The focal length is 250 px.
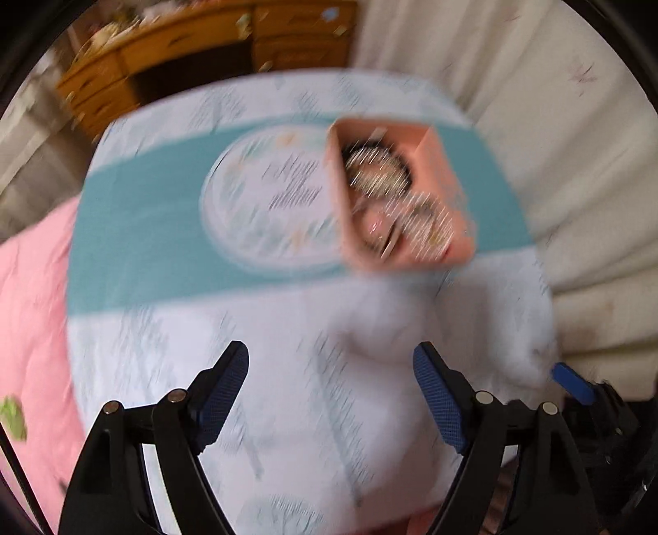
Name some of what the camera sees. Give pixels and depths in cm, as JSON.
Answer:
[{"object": "pink jewelry box", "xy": [399, 198], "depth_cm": 25.8}]

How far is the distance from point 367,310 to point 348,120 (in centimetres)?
21.1

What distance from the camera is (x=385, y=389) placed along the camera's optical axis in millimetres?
220

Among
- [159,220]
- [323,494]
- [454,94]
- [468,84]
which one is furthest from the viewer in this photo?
[454,94]

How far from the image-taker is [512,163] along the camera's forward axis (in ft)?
0.970

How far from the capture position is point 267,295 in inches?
9.10

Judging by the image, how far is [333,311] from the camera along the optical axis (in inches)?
9.20

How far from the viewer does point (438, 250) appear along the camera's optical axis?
0.252 meters

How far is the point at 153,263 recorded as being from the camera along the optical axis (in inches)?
8.87

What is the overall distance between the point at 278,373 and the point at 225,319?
69 mm

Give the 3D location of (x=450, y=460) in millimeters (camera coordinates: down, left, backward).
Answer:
(202, -137, -203)

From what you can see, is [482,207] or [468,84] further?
[468,84]

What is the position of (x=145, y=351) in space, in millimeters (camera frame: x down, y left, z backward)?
(74, 185, -201)

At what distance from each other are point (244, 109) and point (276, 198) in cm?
17.6

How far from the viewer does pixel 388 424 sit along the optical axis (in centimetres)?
21.0

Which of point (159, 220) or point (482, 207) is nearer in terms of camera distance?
point (159, 220)

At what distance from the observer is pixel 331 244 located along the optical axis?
0.823ft

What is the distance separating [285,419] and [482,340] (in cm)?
22.5
